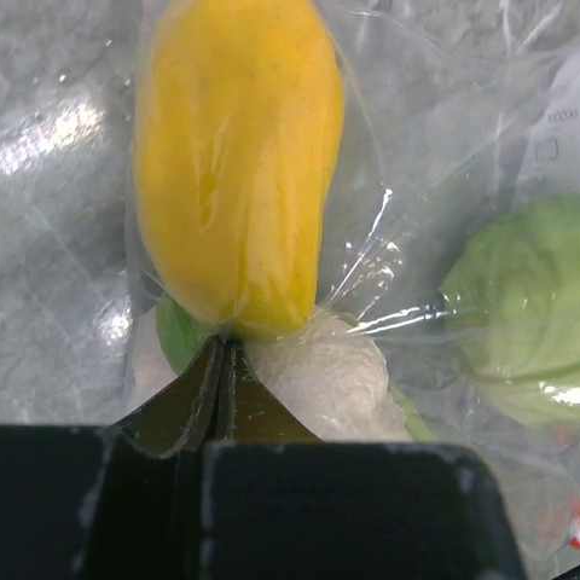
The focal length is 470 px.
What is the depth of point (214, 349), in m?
0.131
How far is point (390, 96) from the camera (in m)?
0.198
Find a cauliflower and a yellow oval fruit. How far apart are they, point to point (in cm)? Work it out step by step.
Cauliflower: pixel (326, 380), depth ≈ 15.3 cm
Yellow oval fruit: pixel (236, 157), depth ≈ 13.3 cm
Gap in the image plane ≈ 7.2 cm
Depth gap = 15.3 - 13.3 = 2.0 cm
Distance = sqrt(gap in the image plane^2 + depth gap^2) = sqrt(7.2^2 + 2.0^2) = 7.5 cm
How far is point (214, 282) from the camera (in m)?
0.141
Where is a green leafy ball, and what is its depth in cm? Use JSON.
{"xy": [550, 328], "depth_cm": 19.1}
